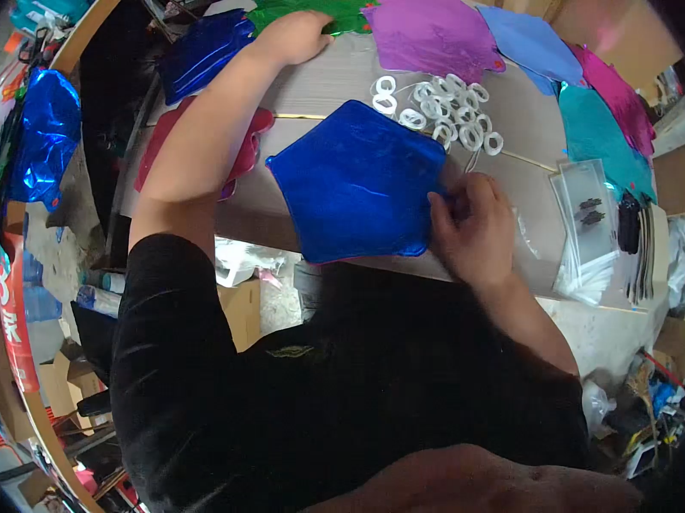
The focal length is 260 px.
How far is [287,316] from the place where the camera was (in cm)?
118.2

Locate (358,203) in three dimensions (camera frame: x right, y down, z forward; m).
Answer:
(0.021, -0.070, 0.343)

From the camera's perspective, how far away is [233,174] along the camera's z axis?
14.28 inches

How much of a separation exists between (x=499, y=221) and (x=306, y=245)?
9.59 inches

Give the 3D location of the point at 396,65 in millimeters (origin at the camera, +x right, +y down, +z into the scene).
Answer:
(92, -305, 335)

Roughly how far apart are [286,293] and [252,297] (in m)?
0.176

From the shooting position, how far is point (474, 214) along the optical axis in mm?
254

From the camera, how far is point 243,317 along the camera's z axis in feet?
3.178

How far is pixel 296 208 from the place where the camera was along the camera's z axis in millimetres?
354

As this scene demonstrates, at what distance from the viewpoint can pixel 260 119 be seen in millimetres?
352

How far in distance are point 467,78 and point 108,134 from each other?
1.529 meters

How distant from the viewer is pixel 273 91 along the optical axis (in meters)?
0.363

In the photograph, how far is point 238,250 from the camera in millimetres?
696

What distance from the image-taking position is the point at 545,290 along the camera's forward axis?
31.5 cm

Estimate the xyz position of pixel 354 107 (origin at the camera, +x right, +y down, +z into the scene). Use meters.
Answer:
(0.020, -0.222, 0.348)
